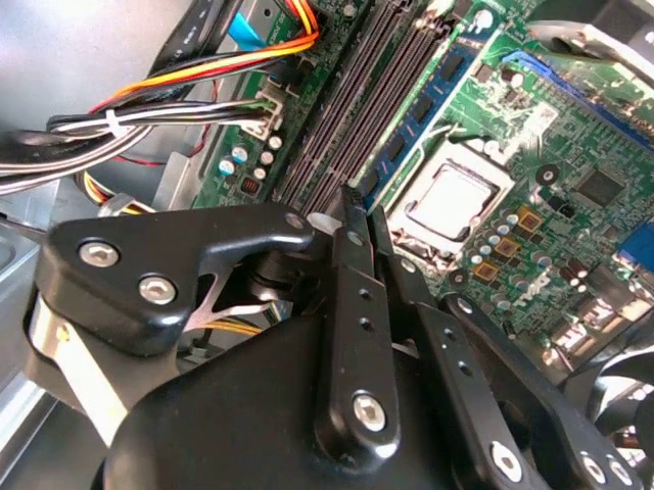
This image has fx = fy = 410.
**Question:** What is the depth value of the spot at pixel x=193, y=274?
1: 81 millimeters 2: 40 millimeters 3: 20 millimeters 4: 10 millimeters
**Answer:** 1

**Question:** Depth of the spot at pixel x=355, y=68 from the viewer?
1: 176 millimeters 2: 105 millimeters
**Answer:** 1

**Question:** how about the spot at pixel x=293, y=49, is it farther than 340 millimeters from the camera
1: Yes 2: No
**Answer:** 2

**Question:** What's the spatial distance between the spot at pixel x=293, y=49 and the spot at pixel x=436, y=307?
1: 221 millimeters 2: 72 millimeters 3: 105 millimeters 4: 152 millimeters
**Answer:** 3

**Question:** What's the z-distance of the spot at pixel x=64, y=18 from the camera?
1: 720 millimeters 2: 462 millimeters 3: 296 millimeters 4: 189 millimeters
**Answer:** 4

**Question:** Has the spot at pixel x=440, y=18 got more than 80 millimeters of space between it and the camera?
1: Yes 2: No
**Answer:** 1

**Question:** Is the spot at pixel x=436, y=307 farther from the camera than the spot at pixel x=130, y=26, or is it the other way around?
1: the spot at pixel x=130, y=26 2: the spot at pixel x=436, y=307
**Answer:** 1

